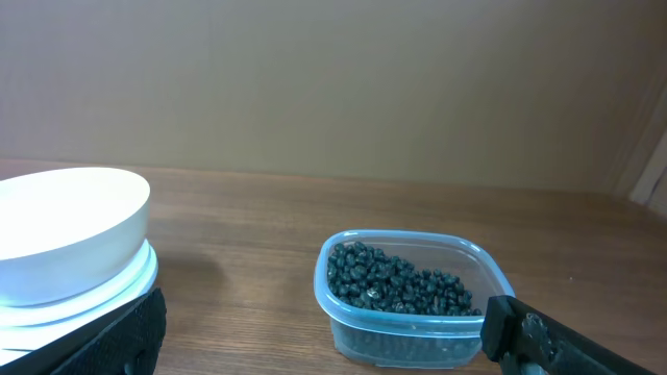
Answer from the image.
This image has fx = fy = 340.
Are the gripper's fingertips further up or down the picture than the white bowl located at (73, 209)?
down
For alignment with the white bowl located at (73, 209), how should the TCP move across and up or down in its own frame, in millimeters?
284 mm to the left / 105 mm down
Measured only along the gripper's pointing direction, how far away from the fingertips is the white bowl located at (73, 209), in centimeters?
25.0 cm
